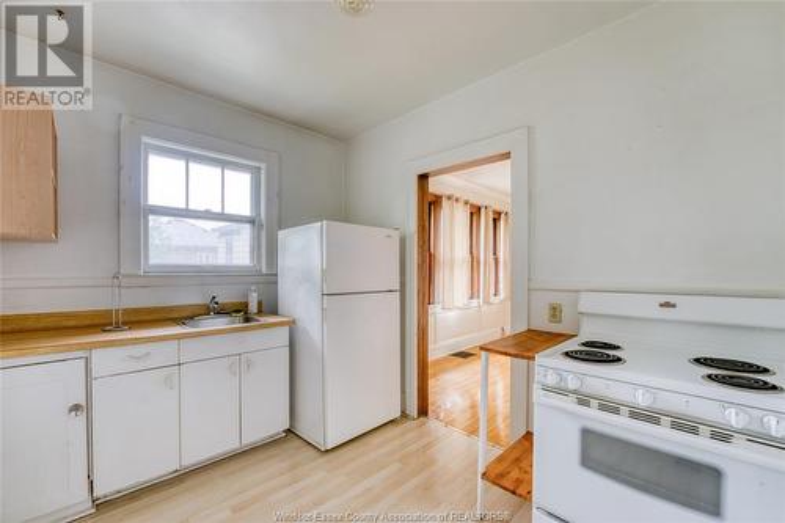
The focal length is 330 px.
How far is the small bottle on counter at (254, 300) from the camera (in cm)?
269.3
